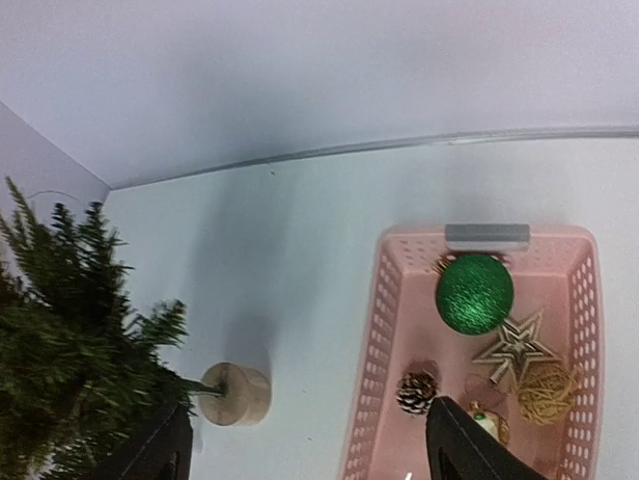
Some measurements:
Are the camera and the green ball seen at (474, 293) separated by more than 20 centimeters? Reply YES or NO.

YES

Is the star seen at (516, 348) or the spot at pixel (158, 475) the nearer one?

the spot at pixel (158, 475)

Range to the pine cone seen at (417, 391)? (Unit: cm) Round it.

30 centimeters

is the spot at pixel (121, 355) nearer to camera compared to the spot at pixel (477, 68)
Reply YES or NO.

YES

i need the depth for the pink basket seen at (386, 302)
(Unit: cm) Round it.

34 centimeters

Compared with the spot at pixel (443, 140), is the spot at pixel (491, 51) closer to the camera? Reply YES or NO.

YES

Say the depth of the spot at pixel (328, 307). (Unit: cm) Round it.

42 centimeters

